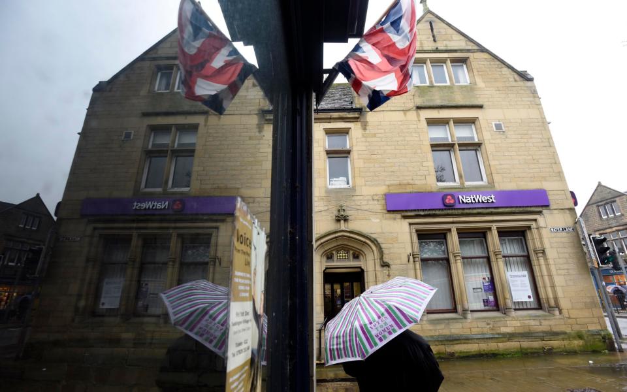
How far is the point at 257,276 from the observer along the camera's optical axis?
101cm

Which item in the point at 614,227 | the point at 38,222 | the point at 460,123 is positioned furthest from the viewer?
the point at 614,227

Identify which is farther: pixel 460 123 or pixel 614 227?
pixel 614 227

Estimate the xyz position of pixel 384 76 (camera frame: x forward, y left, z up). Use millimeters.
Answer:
(3227, -762, 1282)

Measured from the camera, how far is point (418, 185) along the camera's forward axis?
304 inches

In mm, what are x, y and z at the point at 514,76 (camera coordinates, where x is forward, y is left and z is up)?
(8938, -5982, 3550)

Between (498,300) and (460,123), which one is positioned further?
(460,123)

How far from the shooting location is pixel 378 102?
3.51m

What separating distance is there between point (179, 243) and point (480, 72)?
10.6 m

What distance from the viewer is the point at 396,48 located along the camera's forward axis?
10.8 feet

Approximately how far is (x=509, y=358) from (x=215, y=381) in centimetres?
796

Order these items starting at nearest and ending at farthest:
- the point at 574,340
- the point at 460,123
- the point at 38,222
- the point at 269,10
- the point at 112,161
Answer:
the point at 38,222, the point at 112,161, the point at 269,10, the point at 574,340, the point at 460,123

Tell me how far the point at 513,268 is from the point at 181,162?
8.82 meters

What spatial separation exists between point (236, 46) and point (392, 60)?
2753 mm

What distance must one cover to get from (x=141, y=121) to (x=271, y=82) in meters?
1.17

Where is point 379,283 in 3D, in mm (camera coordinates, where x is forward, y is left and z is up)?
(6953, -1536, -2020)

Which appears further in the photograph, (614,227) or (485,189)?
(614,227)

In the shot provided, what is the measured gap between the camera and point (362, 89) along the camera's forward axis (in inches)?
132

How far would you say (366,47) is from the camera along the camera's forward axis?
324cm

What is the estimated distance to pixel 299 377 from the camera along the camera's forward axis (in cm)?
162

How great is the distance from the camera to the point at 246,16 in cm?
103

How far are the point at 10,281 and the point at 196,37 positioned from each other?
0.60 m

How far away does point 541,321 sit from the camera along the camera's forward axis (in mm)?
6844
